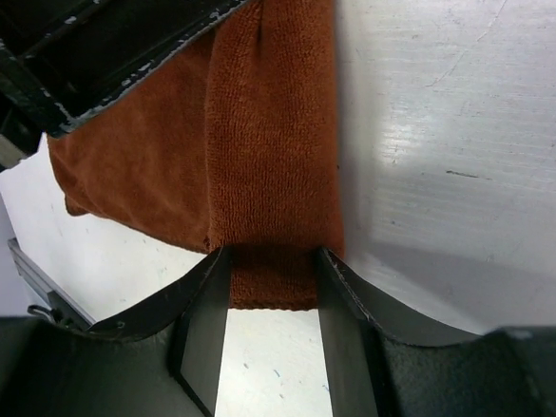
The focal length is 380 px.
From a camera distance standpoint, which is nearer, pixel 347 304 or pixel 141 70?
pixel 347 304

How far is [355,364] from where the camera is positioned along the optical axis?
0.254 feet

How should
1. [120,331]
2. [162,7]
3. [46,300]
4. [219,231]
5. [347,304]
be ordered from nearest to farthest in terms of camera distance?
[120,331] → [347,304] → [162,7] → [219,231] → [46,300]

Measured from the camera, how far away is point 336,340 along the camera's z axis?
0.10 m

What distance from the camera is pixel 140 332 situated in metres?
0.07

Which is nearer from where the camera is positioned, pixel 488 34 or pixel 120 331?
pixel 120 331

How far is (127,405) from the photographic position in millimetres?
56

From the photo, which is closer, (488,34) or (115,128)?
(488,34)

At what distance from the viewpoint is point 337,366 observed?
0.10 m

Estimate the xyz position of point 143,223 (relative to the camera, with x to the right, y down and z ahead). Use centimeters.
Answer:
(-8.8, 1.0, 24.3)

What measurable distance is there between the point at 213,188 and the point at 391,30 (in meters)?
0.08

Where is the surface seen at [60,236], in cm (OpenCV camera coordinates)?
(-26.9, 3.5, 45.6)

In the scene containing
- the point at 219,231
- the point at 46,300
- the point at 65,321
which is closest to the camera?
the point at 219,231

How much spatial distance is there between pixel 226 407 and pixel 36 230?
0.41 m

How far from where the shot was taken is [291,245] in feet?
0.48

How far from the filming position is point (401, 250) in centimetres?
14.5

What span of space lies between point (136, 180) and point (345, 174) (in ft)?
0.47

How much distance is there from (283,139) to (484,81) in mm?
65

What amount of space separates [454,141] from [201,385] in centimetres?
10.4

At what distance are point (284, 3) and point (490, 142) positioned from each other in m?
0.08

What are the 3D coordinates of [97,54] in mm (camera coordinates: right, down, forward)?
(-56, -48, 115)

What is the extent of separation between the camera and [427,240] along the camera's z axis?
136 millimetres

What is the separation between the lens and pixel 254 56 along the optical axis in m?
0.14
